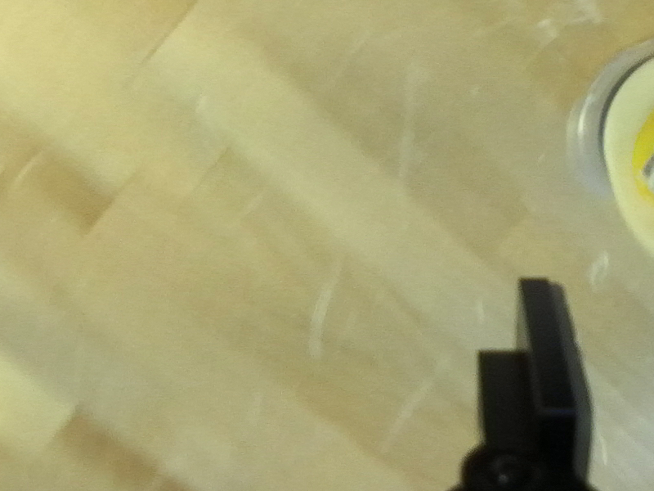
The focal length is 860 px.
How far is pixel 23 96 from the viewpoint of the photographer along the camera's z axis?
0.305 metres

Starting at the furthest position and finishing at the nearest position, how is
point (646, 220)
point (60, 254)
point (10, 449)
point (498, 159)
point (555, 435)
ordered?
point (10, 449) → point (60, 254) → point (498, 159) → point (646, 220) → point (555, 435)

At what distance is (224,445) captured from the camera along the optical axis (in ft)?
1.095

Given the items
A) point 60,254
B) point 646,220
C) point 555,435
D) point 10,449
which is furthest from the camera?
point 10,449

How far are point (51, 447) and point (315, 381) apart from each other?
0.334ft

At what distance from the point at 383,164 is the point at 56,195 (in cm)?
11.2

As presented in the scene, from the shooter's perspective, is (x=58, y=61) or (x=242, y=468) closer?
(x=58, y=61)

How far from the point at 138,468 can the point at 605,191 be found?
0.668 feet

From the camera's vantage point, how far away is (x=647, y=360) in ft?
1.025

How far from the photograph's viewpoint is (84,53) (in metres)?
0.300

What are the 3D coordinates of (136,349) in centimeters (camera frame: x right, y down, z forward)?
(-6.8, 3.8, 32.6)

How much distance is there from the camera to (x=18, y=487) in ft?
1.127

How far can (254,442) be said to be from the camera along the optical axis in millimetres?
333

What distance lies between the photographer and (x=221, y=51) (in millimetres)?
296

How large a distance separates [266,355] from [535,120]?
129mm

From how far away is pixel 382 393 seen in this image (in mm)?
323

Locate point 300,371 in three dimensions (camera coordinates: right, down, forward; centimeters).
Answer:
(-0.9, 4.7, 32.4)

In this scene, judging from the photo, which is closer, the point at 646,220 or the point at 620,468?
the point at 646,220

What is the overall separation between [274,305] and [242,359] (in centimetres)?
2.4

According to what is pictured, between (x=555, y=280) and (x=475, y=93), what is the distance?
0.073 metres

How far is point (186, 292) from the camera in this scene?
318mm

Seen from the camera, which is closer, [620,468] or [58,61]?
[58,61]

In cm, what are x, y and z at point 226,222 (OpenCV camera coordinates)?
(-3.4, -0.8, 31.1)
